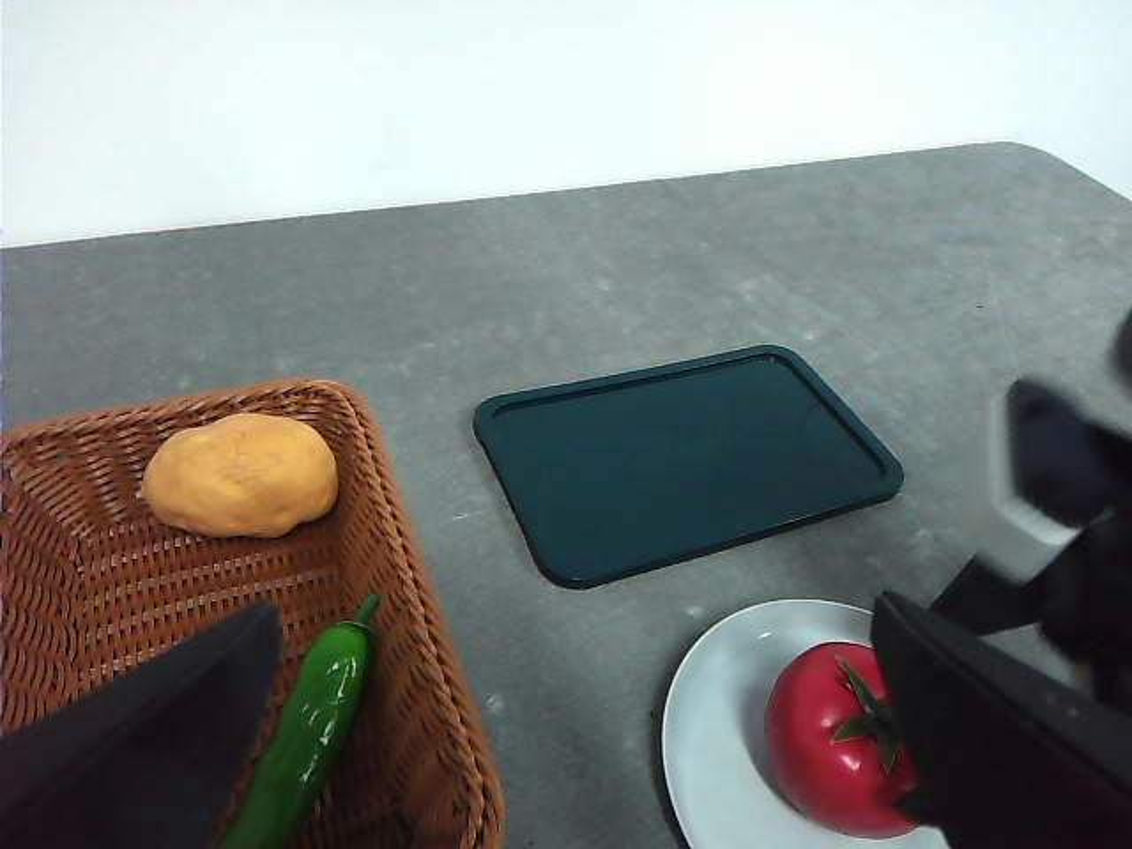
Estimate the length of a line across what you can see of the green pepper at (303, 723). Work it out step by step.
Physical span ≈ 3.1 cm
Edge pixels: (279, 713), (344, 742)
Span in the image = sqrt((344 - 279)^2 + (742 - 713)^2) = 71 px
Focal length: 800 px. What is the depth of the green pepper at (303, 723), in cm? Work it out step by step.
Depth = focal length * physical span / span in the image = 800 * 3.1 / 71 = 34.9 cm
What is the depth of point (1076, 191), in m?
0.966
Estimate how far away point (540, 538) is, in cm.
47.6
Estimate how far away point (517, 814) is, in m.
0.365
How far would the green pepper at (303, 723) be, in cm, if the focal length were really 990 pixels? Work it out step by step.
Depth = focal length * physical span / span in the image = 990 * 3.1 / 71 = 43.2 cm
